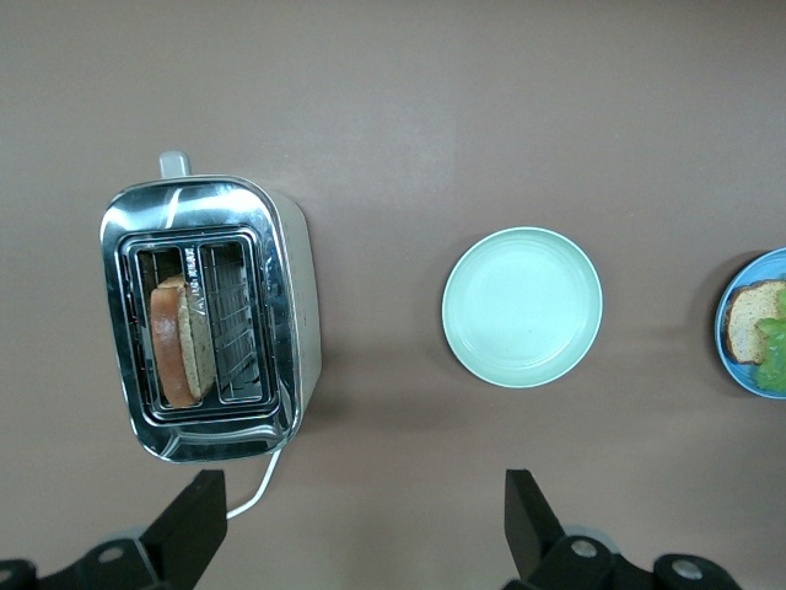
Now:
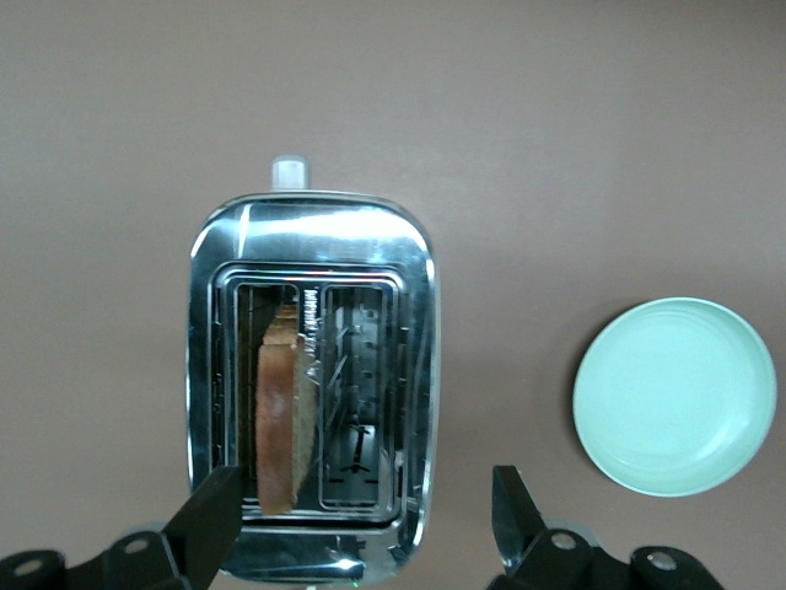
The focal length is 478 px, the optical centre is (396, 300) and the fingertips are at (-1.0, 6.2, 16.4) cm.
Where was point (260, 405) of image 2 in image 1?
[154, 328]
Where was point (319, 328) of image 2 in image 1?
[200, 275]
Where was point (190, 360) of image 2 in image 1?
[111, 309]
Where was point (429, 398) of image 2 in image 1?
[287, 316]
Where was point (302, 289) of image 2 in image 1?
[183, 248]
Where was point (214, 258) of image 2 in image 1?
[116, 233]
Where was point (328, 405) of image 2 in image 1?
[219, 332]
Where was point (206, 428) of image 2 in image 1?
[130, 356]
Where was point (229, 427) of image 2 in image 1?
[146, 354]
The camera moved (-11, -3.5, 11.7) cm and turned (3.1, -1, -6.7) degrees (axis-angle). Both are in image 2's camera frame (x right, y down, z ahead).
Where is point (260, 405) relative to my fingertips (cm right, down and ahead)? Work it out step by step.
Match in image 1: (154, 328)
Lens distortion: small
With the camera's turn undone = (154, 328) rotated by (-3.1, 1, 6.7) degrees = (161, 326)
Shift in x = 161 - 260 = -99 px
Pixels from centre = 161 - 396 = -235 px
Depth = (focal length × move right - pixels from centre × move ahead) / shift = (478 × (-11) - (-235) × 11.7) / (-99) = (-5258 - (-2749.5)) / (-99) = -2508.5 / (-99) = 25.3 cm
Right of the camera = (x - centre x) × depth / focal length = (260 - 396) × 25.3 / 478 = -7.2 cm
Down from the camera = (y - centre y) × depth / focal length = (405 - 300) × 25.3 / 478 = 5.6 cm
From the fingertips = (right, down, depth) - fingertips = (-7.2, 5.6, 25.3) - (-1.0, 6.2, 16.4) = (-6.2, -0.6, 8.9) cm
Is that point where the fingertips would close? no
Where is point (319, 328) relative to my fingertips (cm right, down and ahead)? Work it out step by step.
Match in image 1: (200, 275)
Lens distortion: small
With the camera's turn undone = (200, 275) rotated by (-3.1, 1, 6.7) degrees = (213, 279)
Shift in x = 213 - 319 = -106 px
Pixels from centre = 213 - 396 = -183 px
Depth = (focal length × move right - pixels from centre × move ahead) / shift = (478 × (-11) - (-183) × 11.7) / (-106) = (-5258 - (-2141.1)) / (-106) = -3116.9 / (-106) = 29.4 cm
Right of the camera = (x - centre x) × depth / focal length = (319 - 396) × 29.4 / 478 = -4.7 cm
Down from the camera = (y - centre y) × depth / focal length = (328 - 300) × 29.4 / 478 = 1.7 cm
From the fingertips = (right, down, depth) - fingertips = (-4.7, 1.7, 29.4) - (-1.0, 6.2, 16.4) = (-3.7, -4.5, 13.0) cm
Is that point where the fingertips would close? no
